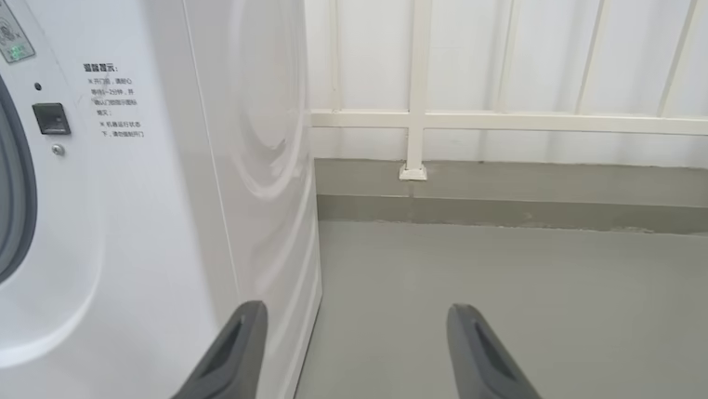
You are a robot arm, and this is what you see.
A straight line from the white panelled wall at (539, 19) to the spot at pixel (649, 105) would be 317 mm long.
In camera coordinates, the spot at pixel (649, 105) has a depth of 1006 mm.
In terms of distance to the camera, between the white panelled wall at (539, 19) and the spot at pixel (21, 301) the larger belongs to the white panelled wall at (539, 19).
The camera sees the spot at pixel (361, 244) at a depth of 947 mm.
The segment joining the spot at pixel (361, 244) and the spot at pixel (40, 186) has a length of 678 mm.
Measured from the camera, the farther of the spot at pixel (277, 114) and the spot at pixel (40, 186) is the spot at pixel (277, 114).
